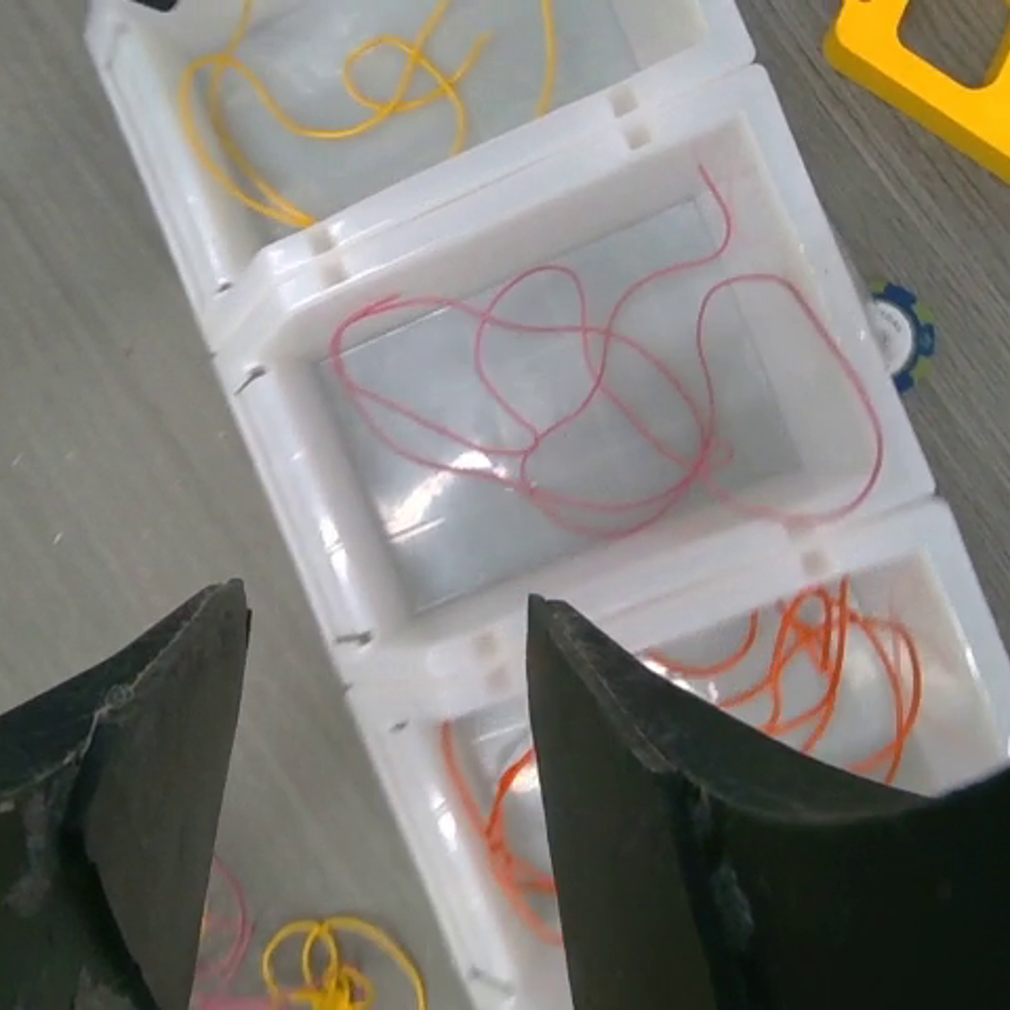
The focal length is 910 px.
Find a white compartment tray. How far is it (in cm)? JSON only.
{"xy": [899, 558], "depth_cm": 23.3}
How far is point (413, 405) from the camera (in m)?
0.328
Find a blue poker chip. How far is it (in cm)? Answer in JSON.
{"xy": [899, 316], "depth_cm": 29.9}
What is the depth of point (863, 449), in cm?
23.7
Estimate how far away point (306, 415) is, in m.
0.298
